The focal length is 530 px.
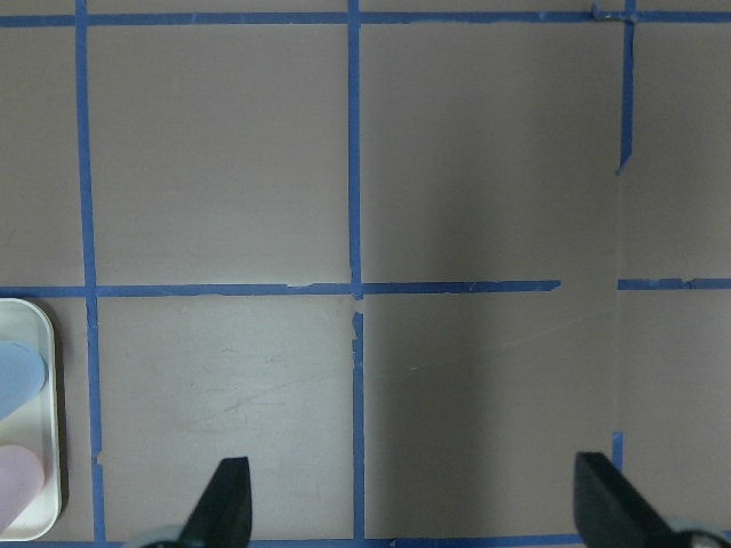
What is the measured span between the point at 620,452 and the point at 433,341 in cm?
20.5

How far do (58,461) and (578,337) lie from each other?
0.492 meters

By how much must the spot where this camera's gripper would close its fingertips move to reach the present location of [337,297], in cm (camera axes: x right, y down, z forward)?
(-4.2, -3.6, 32.3)

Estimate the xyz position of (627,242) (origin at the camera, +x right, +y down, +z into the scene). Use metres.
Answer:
(0.234, -0.028, 0.481)

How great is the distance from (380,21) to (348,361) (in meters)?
0.307

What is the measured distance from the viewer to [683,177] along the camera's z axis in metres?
0.478

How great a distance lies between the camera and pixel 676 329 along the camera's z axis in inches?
19.14

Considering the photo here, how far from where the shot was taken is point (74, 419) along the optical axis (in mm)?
488

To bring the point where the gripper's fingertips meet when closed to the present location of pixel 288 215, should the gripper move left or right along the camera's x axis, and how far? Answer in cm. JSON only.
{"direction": "left", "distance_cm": 8.6}

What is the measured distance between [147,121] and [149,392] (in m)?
0.246

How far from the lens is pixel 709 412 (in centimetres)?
49.1

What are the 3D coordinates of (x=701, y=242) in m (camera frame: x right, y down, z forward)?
(0.303, -0.028, 0.481)

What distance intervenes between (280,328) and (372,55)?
259 millimetres

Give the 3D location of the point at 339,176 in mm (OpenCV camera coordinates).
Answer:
(-28, -87, 477)

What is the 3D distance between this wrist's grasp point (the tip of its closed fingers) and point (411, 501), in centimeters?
37.0

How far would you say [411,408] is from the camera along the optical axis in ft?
1.607

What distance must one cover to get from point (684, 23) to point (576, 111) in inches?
4.90

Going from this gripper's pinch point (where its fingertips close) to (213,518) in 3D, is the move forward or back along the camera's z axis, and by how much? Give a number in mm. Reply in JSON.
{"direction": "back", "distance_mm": 46}

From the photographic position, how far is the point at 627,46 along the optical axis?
0.472 metres

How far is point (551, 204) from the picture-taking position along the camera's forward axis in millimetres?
479

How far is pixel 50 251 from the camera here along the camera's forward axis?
479 mm

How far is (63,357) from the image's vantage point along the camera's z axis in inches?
19.08
